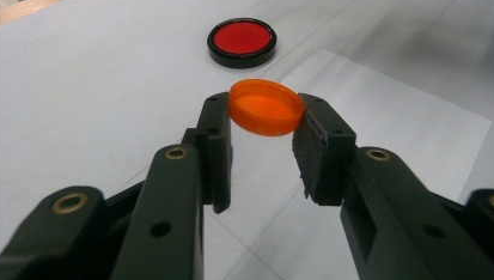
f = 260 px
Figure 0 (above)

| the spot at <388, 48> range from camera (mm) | 262 |
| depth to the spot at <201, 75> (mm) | 245 |
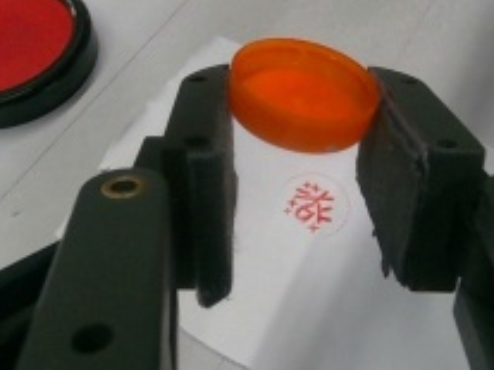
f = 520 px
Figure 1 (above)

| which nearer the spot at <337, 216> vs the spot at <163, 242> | spot at <163, 242> |
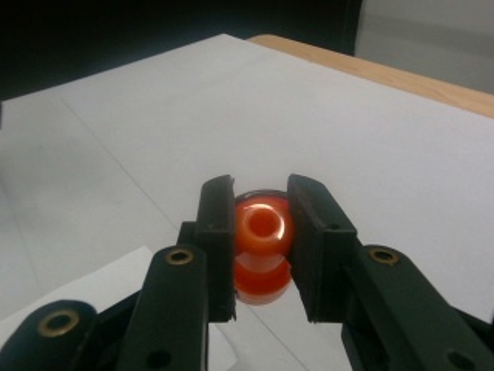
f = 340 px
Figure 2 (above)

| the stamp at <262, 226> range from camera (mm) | 87 |
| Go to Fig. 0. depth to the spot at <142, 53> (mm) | 267 |
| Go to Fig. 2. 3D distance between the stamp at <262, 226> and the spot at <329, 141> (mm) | 240 |
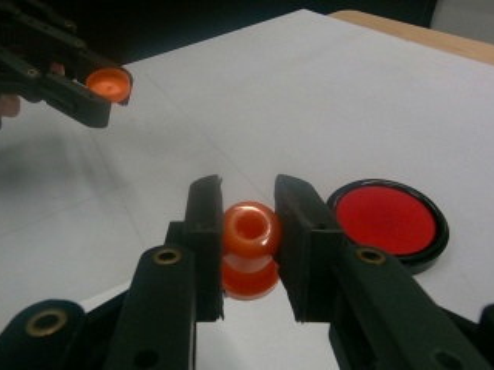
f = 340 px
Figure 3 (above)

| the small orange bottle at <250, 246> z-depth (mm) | 82 |
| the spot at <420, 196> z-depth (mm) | 219 |
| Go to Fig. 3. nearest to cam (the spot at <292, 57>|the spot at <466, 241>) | spot at <466, 241> |
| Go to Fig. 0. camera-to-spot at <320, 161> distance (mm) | 79 |
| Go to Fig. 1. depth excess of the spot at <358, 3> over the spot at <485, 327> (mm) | 140 |
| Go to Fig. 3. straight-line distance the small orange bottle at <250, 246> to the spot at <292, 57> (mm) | 385 |
